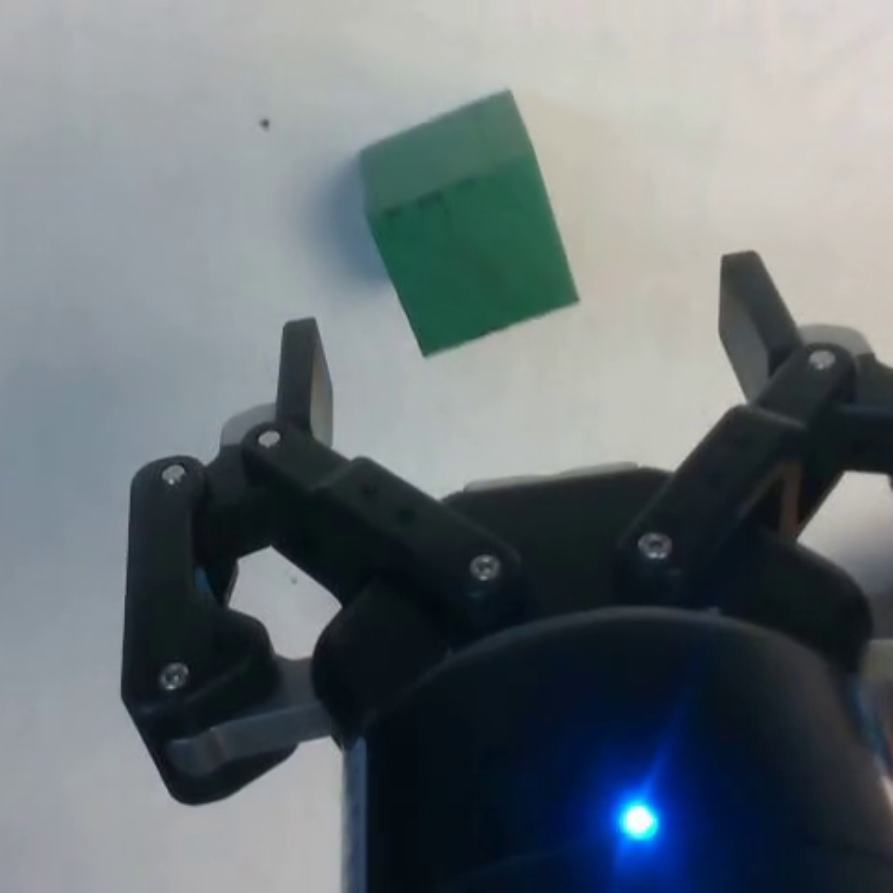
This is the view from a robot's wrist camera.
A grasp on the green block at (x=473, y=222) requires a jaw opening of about 4.6 centimeters.
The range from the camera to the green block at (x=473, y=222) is 30.1 centimeters.
